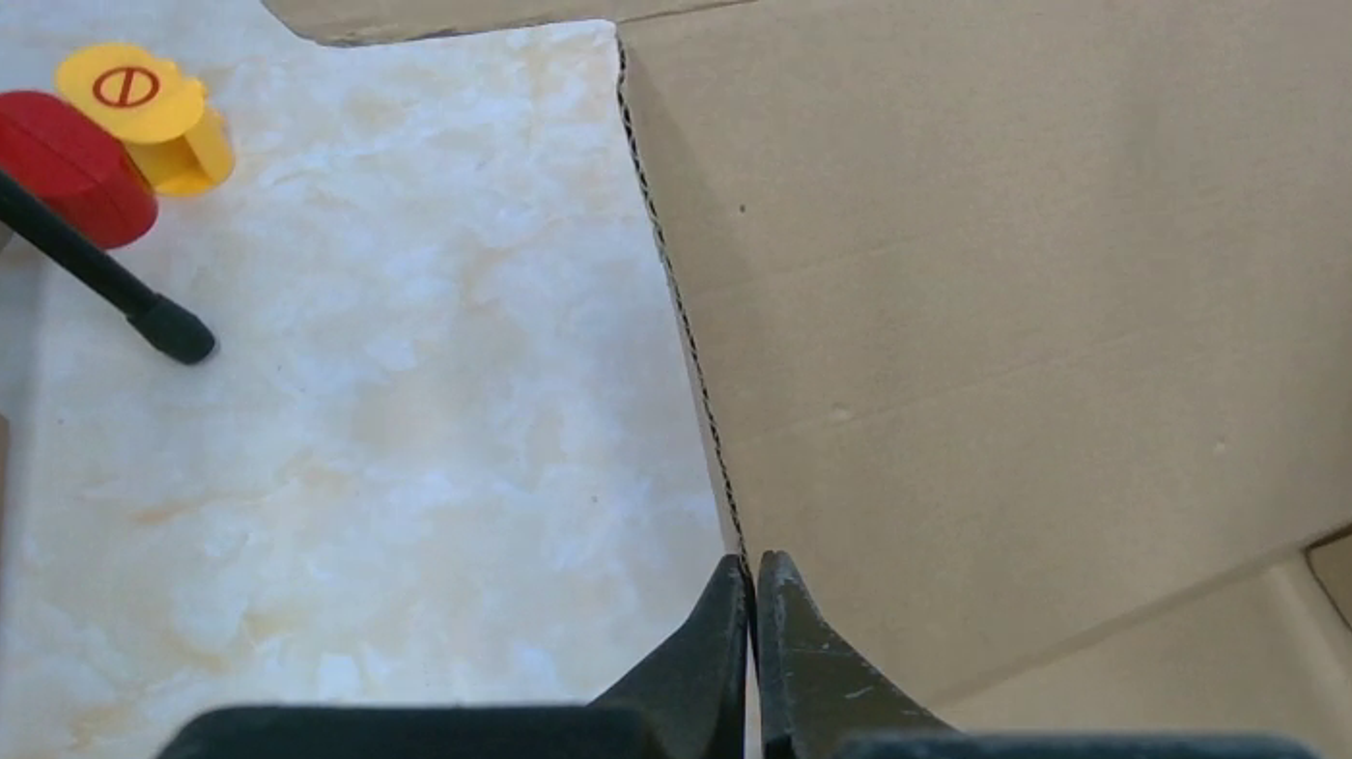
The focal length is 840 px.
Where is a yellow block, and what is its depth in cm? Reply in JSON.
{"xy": [122, 85], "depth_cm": 33.8}
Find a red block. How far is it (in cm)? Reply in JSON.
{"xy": [31, 134], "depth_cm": 32.0}
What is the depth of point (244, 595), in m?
0.290
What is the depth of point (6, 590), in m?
0.279
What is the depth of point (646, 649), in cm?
30.4
